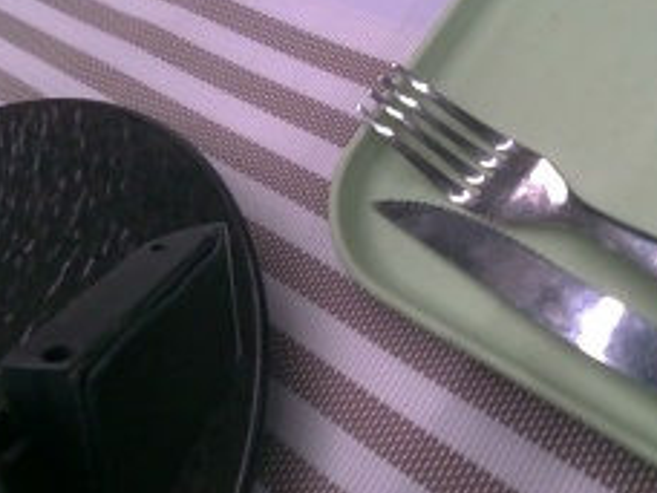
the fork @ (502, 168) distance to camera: 17.2 cm
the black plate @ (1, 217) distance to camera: 22.4 cm
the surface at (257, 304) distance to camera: 15.9 cm
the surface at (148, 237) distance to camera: 19.5 cm
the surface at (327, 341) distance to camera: 17.6 cm
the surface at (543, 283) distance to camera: 15.4 cm
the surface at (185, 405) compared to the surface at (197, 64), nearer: the surface at (185, 405)
